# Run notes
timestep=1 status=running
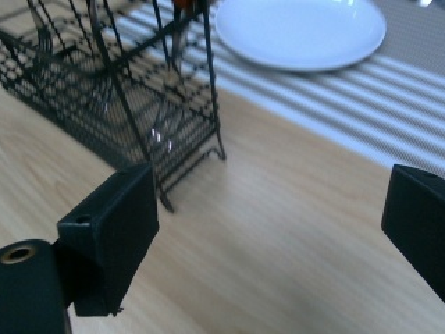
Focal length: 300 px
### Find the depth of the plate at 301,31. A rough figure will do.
36 cm.

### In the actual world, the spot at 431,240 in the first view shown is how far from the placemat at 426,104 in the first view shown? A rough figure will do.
27 cm.

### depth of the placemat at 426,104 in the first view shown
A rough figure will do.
28 cm.

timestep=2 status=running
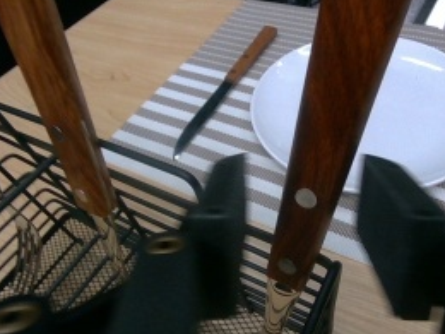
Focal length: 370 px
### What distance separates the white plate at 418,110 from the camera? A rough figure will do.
31 cm.

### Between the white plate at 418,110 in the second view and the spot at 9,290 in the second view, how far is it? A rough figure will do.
35 cm.

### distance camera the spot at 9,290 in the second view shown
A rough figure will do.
28 cm.

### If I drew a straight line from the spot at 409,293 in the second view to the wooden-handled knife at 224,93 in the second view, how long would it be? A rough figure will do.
32 cm.

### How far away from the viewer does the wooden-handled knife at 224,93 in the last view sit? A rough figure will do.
38 cm.

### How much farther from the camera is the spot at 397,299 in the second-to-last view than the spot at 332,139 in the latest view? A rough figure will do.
11 cm.

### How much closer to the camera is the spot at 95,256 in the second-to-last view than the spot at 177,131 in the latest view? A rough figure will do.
29 cm.

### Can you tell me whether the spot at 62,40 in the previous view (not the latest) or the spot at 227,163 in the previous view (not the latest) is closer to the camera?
The spot at 227,163 in the previous view (not the latest).

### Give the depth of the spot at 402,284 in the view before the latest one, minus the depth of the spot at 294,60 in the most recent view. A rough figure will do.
-18 cm.

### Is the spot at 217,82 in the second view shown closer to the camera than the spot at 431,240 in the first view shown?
No.

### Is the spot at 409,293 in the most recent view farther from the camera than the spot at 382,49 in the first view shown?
No.

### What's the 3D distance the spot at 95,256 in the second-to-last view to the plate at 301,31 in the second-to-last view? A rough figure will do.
37 cm.

